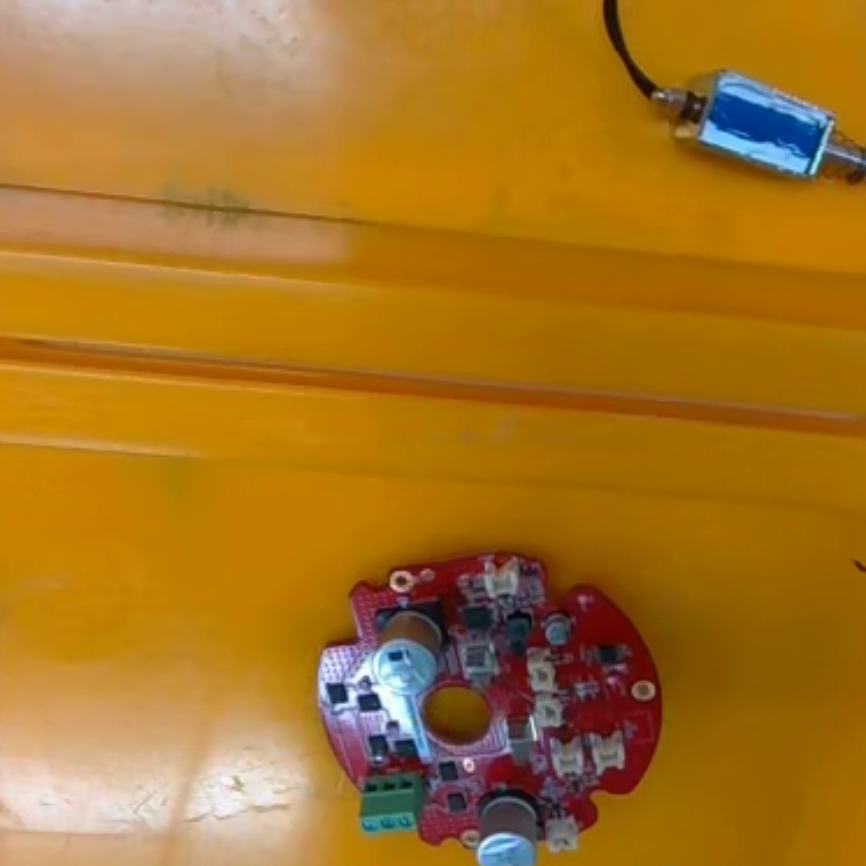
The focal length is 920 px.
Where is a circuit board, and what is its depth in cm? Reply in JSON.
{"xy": [569, 699], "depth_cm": 24.0}
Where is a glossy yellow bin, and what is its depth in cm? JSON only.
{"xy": [256, 210], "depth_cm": 20.8}
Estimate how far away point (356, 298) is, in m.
0.153
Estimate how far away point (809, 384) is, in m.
0.163
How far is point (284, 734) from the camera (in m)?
0.253
